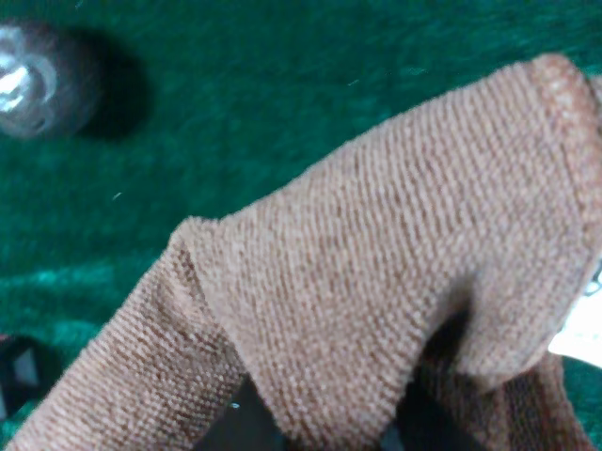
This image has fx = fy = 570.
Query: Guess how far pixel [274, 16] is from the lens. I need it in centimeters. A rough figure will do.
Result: Close to 28 cm.
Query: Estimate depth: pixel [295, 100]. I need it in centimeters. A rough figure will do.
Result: That's 29 cm.
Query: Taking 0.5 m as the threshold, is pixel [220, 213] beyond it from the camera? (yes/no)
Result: no
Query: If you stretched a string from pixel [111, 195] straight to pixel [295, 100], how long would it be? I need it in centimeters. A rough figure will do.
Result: Roughly 12 cm in a straight line.
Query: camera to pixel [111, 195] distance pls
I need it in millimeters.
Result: Pixel [111, 195] sits about 329 mm away.
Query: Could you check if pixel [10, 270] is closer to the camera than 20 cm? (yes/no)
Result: no
